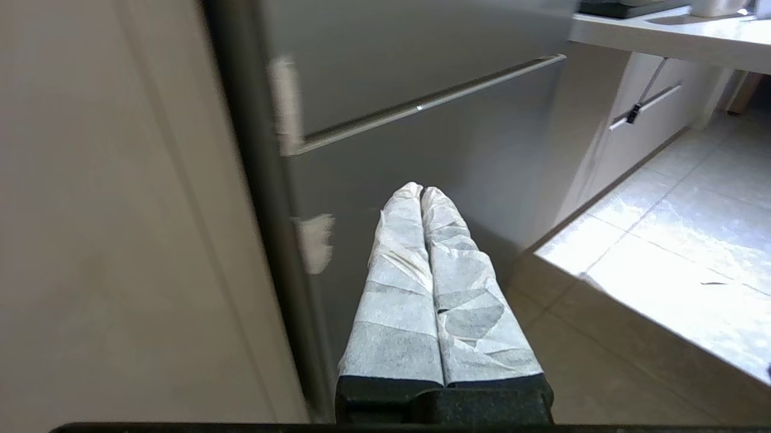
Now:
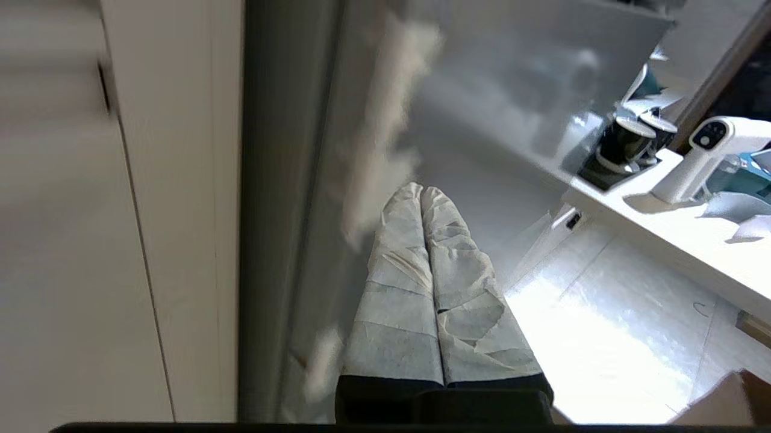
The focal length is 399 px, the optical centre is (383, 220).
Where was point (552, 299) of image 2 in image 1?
[632, 220]
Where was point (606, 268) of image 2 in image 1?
[703, 185]
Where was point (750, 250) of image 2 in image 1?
out of view
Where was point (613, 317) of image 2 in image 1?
[711, 232]
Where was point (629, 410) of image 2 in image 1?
[731, 320]
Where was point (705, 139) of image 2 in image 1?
out of view
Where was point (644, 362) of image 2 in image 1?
[754, 274]
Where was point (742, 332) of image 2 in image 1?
out of view
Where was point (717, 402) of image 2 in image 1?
out of view
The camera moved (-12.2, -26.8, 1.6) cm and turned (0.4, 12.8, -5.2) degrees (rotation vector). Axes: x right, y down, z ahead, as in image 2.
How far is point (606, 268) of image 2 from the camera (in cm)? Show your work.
In image 1: (703, 185)
Lens distortion: small
With the camera's turn undone = (703, 185) rotated by (-0.4, -12.8, 5.2) degrees = (578, 214)
Parallax in y = 214 - 268 = -54 px
Pixels from centre = 214 - 220 = -6 px
Depth = (focal length × move down - pixels from centre × move ahead) / parallax = (399 × (-26.8) - (-6) × 1.6) / (-54) = (-10693.2 - (-9.6)) / (-54) = -10683.6 / (-54) = 197.8 cm
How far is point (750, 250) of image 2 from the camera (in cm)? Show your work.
In image 1: out of view, so can't triangulate
Depth by eye ≈ 65.6 cm
